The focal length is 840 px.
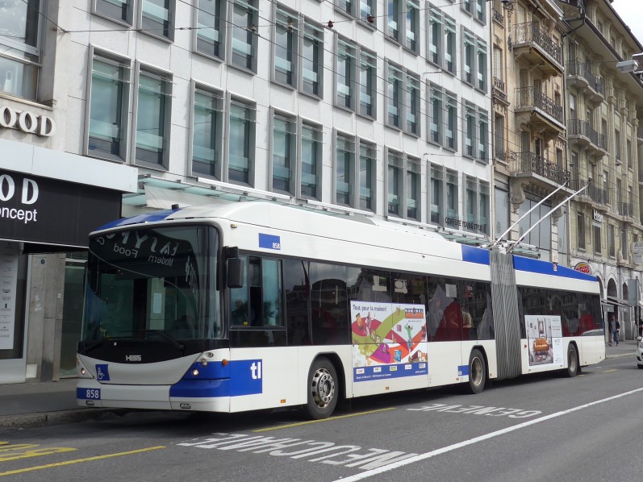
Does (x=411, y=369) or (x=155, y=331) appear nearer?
(x=155, y=331)

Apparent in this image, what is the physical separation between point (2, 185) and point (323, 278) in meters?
6.07

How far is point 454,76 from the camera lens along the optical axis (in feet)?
116

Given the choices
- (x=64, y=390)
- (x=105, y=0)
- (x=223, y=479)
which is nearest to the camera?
(x=223, y=479)

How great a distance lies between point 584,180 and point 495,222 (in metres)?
14.0

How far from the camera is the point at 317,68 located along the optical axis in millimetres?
26443

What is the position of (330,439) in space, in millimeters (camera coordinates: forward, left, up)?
(10588, -111, -2464)

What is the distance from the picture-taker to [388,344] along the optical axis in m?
14.7

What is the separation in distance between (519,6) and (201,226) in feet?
118

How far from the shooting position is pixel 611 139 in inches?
2215

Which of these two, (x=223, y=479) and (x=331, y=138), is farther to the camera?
(x=331, y=138)

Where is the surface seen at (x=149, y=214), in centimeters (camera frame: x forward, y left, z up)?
(1215, 248, 38)

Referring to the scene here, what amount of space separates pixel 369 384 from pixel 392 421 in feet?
4.85

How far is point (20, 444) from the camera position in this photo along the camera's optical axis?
1043 cm

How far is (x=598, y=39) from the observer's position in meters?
52.1

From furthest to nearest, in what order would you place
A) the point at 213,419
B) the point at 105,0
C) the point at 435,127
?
1. the point at 435,127
2. the point at 105,0
3. the point at 213,419

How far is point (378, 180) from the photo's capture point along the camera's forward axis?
29458 millimetres

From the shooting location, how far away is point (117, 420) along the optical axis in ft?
43.7

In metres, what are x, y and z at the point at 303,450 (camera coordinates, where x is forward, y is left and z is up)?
(9.72, 0.20, -2.38)

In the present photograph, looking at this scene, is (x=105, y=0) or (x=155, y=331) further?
(x=105, y=0)

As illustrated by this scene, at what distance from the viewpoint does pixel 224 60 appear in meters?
22.3

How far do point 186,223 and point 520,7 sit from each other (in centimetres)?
3622

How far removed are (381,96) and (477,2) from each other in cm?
1089
